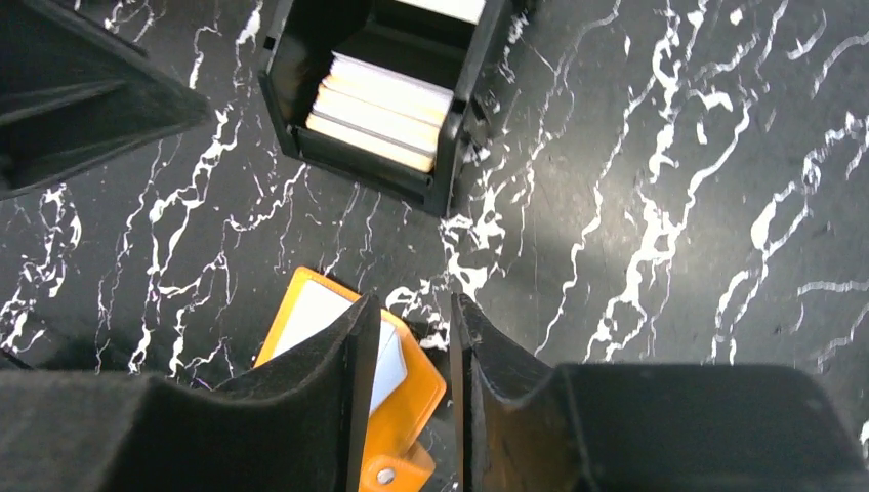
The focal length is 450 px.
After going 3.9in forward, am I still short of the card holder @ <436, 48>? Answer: yes
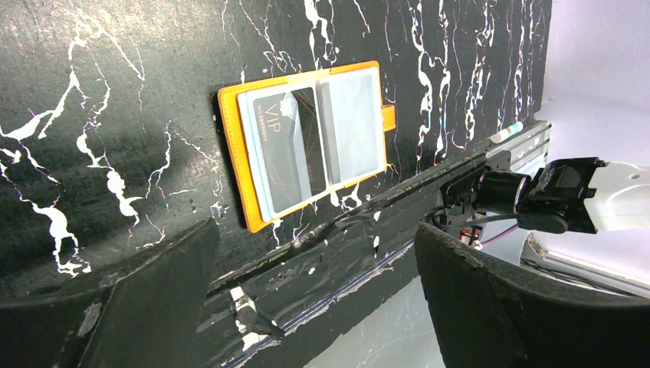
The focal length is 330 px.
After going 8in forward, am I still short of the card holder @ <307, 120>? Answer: no
